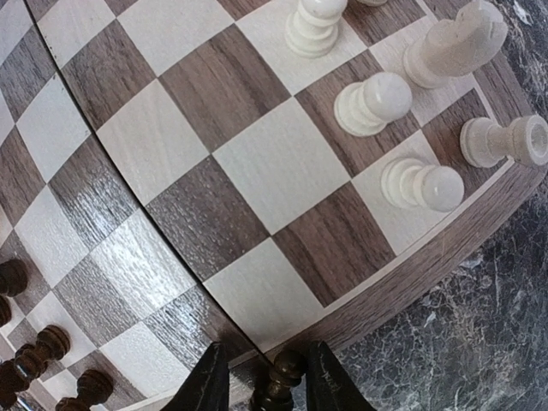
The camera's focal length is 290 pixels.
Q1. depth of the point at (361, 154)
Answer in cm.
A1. 8.5

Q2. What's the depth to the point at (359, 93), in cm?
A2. 6.6

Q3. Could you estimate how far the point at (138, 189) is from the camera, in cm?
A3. 8.7

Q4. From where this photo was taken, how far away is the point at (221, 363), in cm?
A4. 8.5

